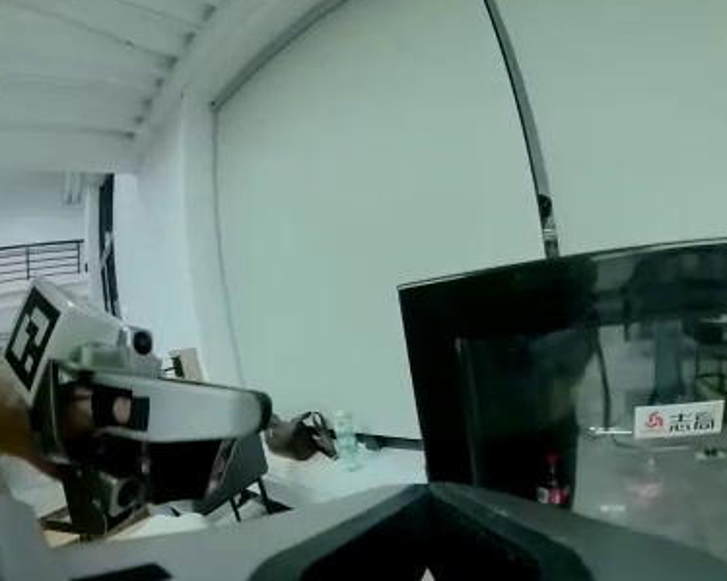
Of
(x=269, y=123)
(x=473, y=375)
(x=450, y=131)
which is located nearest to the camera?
(x=473, y=375)

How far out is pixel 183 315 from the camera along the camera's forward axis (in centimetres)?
175.7

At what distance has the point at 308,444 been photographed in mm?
1277

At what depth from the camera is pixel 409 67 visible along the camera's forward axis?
1.001 metres

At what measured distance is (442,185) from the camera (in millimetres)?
935

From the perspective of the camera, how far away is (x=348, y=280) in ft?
3.890

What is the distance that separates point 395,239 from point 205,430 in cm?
95.8

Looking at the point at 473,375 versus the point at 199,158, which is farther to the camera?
the point at 199,158

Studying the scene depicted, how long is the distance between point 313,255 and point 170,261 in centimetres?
119.3

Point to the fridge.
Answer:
(663, 416)

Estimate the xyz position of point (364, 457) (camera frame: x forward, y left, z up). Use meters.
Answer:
(1.155, 0.019, -0.719)

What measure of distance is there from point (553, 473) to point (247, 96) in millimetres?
2217

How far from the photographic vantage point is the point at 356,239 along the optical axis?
1.157 m

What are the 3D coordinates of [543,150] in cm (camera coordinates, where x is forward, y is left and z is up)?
(75.8, -51.8, 44.8)

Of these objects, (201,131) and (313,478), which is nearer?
(313,478)

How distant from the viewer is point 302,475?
1187 millimetres

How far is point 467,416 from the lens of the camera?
181 mm

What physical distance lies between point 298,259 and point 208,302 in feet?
2.413
